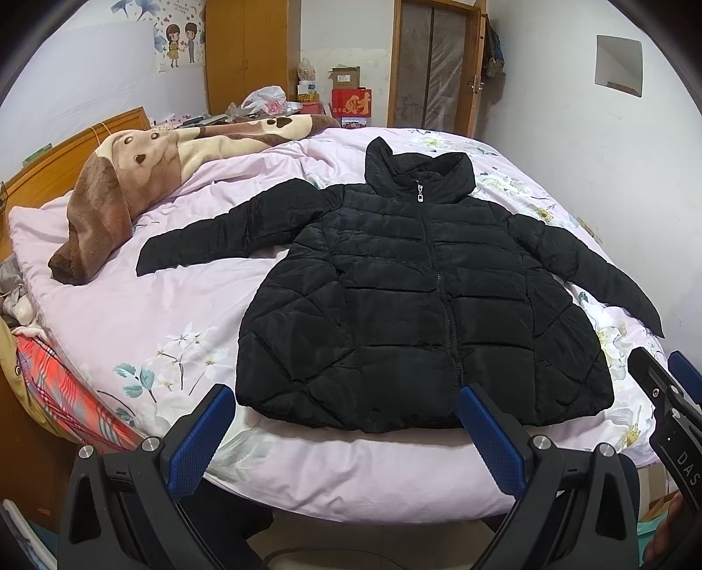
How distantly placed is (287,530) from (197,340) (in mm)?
495

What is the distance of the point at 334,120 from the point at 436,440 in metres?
1.41

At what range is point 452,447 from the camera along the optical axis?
24.1 cm

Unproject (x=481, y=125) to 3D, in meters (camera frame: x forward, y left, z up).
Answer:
(2.178, -1.448, 1.961)

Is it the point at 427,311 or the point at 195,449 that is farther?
the point at 427,311

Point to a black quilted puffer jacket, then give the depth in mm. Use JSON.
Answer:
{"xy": [421, 303], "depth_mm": 347}

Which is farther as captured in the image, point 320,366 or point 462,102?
point 462,102

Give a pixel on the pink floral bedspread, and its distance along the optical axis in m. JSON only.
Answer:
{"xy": [132, 325], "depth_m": 0.346}

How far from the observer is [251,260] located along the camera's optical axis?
470mm

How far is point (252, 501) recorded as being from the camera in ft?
0.74

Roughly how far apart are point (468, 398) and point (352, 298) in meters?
0.26

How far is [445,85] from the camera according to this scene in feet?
7.31

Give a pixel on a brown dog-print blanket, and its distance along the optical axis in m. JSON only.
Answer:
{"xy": [132, 184], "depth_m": 0.536}

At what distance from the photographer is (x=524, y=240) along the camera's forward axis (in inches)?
18.10

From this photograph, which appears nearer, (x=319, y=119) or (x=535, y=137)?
(x=319, y=119)

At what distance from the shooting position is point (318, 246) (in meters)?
0.44

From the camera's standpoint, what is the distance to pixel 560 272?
409 millimetres

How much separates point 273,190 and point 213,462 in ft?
1.67

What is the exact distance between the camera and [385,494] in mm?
216

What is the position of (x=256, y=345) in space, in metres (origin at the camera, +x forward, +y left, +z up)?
(0.279, 0.100, -0.042)
